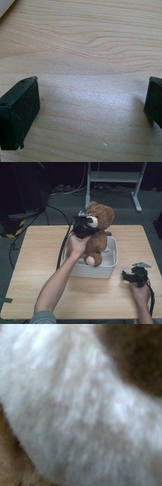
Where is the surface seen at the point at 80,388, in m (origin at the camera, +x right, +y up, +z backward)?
(0.000, 0.003, -0.058)

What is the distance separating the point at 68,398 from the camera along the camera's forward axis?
6.0 centimetres

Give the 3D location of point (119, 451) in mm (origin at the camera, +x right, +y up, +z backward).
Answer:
(7, -9, -59)

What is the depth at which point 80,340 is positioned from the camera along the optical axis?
5.7cm

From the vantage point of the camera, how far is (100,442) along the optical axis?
2.35 inches

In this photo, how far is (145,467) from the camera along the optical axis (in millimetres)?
58

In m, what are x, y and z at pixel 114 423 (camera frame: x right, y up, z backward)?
(0.006, -0.003, -0.057)

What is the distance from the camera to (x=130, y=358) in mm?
54

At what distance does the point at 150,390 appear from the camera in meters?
0.06

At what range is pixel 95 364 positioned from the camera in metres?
0.06

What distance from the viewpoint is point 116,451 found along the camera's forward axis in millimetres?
59

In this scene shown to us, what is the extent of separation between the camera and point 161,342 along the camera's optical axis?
51 mm
